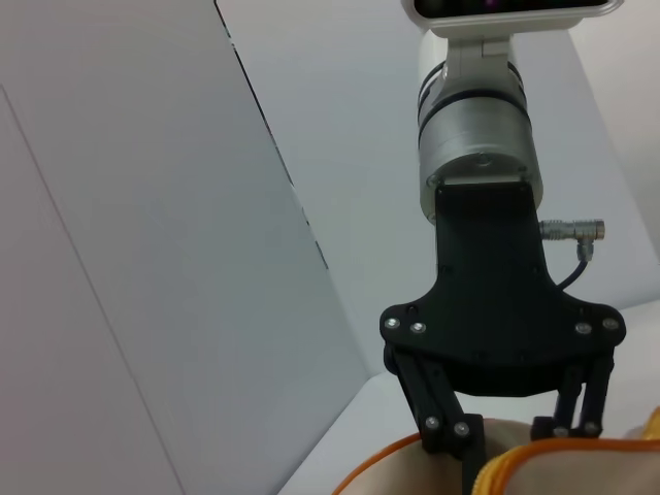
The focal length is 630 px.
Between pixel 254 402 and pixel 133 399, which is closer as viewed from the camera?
pixel 133 399

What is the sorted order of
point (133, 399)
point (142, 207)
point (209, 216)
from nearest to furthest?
point (133, 399) → point (142, 207) → point (209, 216)

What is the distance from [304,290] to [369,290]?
0.317ft

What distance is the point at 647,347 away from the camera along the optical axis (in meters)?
0.60

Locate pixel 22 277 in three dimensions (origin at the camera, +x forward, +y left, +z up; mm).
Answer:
(479, 227, -21)

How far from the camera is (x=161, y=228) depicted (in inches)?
24.61

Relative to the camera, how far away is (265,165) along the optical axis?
828 mm

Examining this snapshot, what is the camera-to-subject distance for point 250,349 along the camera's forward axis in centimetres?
67.5

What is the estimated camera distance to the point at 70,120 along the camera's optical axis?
0.57 m

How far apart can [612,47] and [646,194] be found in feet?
0.59

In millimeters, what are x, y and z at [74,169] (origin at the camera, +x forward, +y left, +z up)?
(558, 219, 71)

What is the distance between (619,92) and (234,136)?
0.47 m

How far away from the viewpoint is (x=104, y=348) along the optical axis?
520mm

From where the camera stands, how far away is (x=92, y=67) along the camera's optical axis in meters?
0.62

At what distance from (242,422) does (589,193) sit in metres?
0.46

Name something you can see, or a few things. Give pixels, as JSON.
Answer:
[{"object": "bag", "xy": [413, 470]}]

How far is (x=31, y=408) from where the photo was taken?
0.45 metres

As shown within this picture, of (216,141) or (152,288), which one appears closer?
(152,288)
